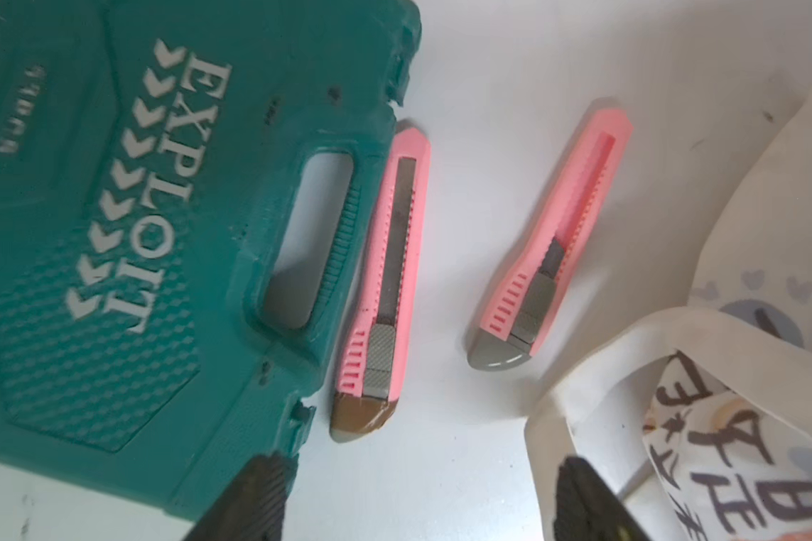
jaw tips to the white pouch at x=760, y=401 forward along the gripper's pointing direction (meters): 0.06
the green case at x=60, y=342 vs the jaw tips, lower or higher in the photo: higher
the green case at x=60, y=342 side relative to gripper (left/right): left
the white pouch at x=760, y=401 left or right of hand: right
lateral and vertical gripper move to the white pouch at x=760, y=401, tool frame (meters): right by 0.12, down by 0.04
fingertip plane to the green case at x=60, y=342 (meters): 0.09
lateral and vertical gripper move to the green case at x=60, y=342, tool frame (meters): left by 0.15, down by 0.05
